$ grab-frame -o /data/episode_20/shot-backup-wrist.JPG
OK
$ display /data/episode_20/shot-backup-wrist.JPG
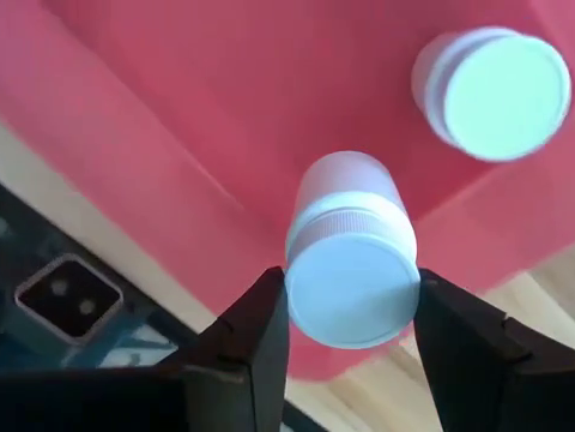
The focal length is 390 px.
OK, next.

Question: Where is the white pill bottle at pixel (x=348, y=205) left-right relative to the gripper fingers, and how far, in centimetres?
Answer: left 0.2

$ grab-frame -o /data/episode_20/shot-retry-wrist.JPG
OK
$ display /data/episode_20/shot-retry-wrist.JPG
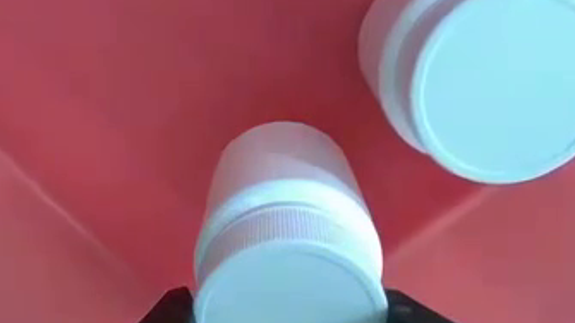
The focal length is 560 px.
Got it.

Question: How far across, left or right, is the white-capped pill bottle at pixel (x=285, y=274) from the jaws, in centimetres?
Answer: left 0.3

